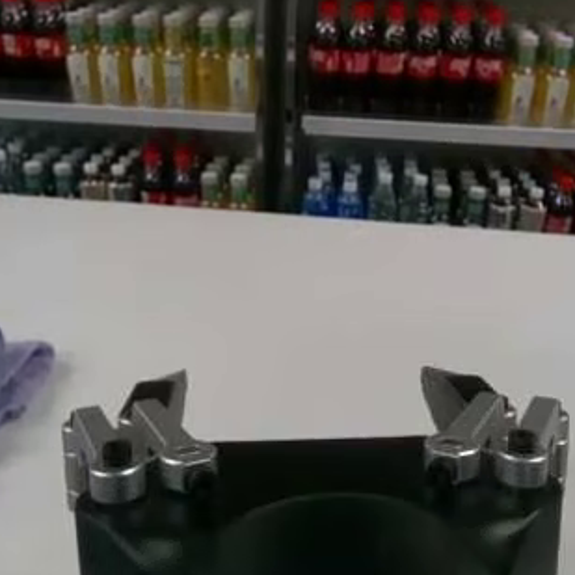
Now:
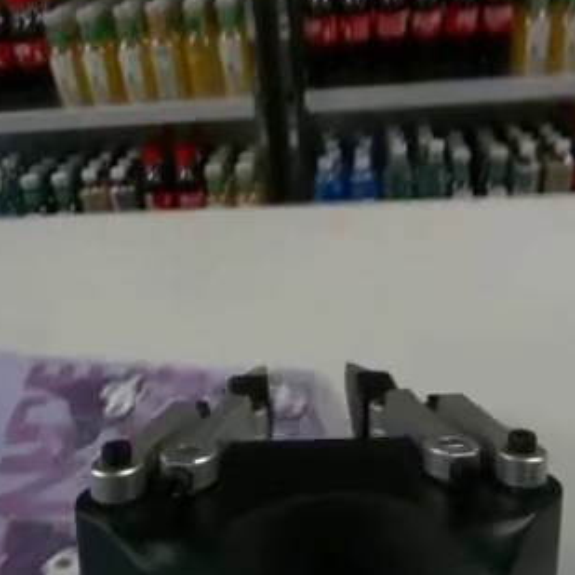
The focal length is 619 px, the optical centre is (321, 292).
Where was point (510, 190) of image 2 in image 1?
[486, 227]
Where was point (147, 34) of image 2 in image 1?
[162, 44]
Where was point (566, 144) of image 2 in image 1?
[540, 191]
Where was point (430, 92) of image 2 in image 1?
[419, 129]
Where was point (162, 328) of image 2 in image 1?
[160, 300]
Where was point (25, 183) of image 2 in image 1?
[27, 168]
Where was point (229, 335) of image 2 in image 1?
[216, 312]
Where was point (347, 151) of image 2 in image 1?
[336, 174]
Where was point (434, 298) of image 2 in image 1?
[391, 301]
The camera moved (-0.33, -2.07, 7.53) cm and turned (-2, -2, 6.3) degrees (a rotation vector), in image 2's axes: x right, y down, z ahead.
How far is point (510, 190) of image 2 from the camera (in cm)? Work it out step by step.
In image 1: (486, 227)
Lens distortion: small
Corrected for the turn = (486, 227) rotated by (2, 2, -6.3) degrees = (501, 185)
Parallax in x = 501 - 510 = -9 px, too small to triangulate
Estimated depth: about 138.3 cm
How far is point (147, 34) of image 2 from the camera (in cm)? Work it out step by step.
In image 1: (162, 44)
Lens distortion: small
Corrected for the turn = (162, 44) rotated by (2, 2, -6.3) degrees = (155, 39)
Parallax in x = 155 - 147 = 8 px, too small to triangulate
Estimated depth: about 127.1 cm
